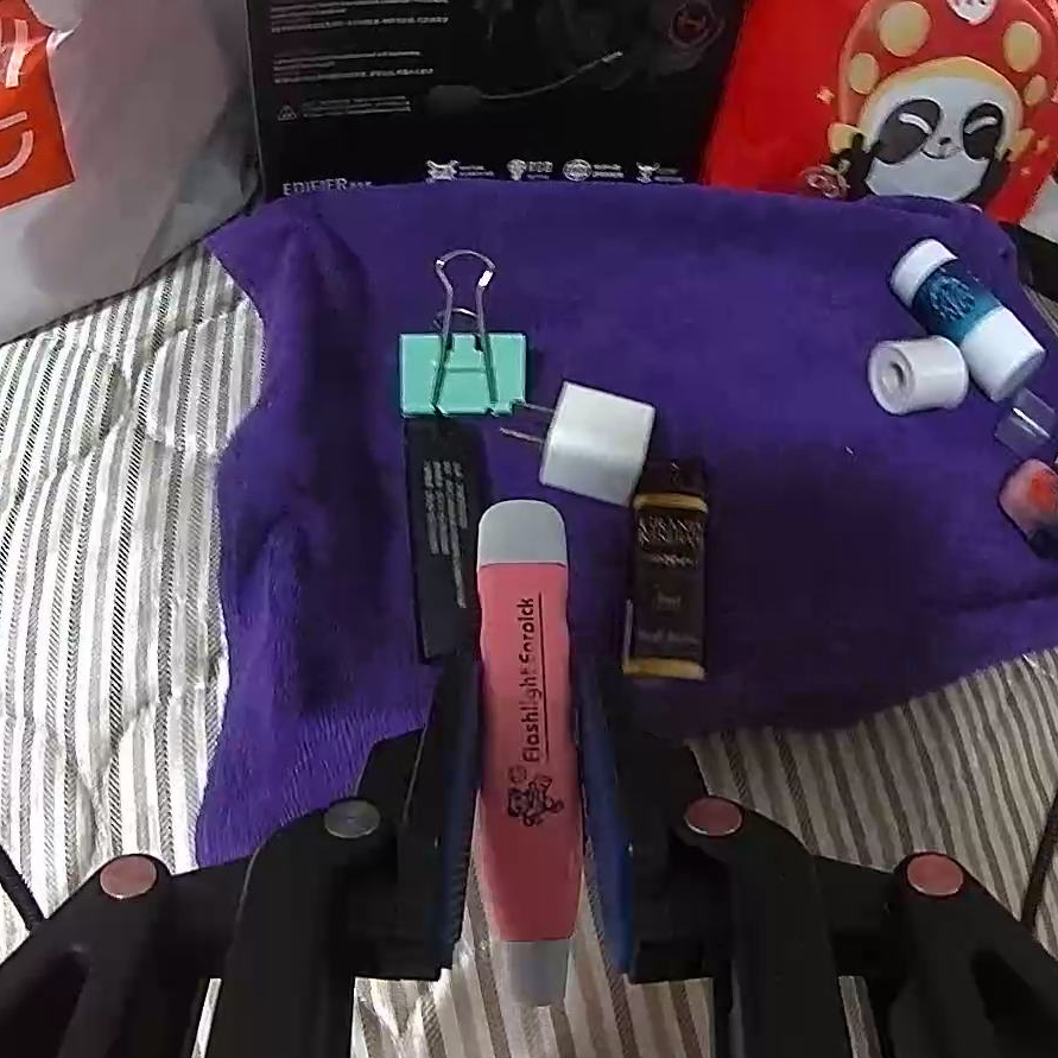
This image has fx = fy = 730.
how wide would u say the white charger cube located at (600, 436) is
About 2.9 cm
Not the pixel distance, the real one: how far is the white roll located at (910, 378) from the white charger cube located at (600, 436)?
About 13.5 cm
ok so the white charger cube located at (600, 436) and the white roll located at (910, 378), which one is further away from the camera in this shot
The white roll
